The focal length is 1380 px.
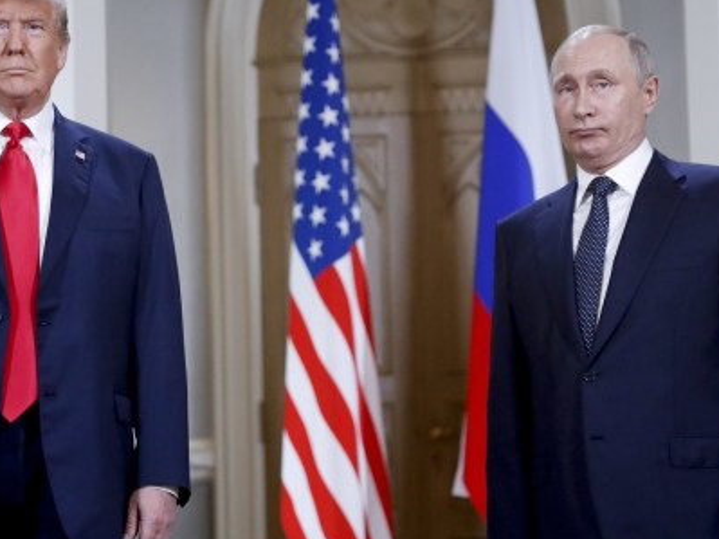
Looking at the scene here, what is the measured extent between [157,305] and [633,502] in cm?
88

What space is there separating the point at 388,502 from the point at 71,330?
2093mm

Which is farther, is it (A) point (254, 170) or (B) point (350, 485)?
(A) point (254, 170)

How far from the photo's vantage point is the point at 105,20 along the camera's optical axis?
13.5 feet

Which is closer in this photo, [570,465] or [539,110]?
[570,465]

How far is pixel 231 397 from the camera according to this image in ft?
16.0

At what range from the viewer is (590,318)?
8.02 feet

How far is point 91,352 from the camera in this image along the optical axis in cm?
230

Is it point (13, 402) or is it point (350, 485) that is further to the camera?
point (350, 485)

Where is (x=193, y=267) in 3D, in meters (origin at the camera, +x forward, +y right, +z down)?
(4.91, -0.59, -0.01)

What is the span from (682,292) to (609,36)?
0.50 m

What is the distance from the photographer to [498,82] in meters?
4.26

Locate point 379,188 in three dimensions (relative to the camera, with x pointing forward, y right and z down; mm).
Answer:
(4991, 71, -292)

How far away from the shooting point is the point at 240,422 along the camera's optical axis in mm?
4880

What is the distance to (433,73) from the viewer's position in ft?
16.5

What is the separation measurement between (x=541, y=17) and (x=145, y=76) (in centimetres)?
144

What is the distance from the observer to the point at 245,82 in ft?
16.3

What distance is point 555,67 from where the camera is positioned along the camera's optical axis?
258cm

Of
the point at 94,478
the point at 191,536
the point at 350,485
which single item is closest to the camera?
the point at 94,478

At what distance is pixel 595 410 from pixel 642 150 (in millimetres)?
496

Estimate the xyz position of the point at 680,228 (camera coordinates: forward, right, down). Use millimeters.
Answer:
(2422, 557, -72)

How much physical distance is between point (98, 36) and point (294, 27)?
1118 mm

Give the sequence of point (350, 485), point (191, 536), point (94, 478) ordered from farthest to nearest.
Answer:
point (191, 536) > point (350, 485) > point (94, 478)
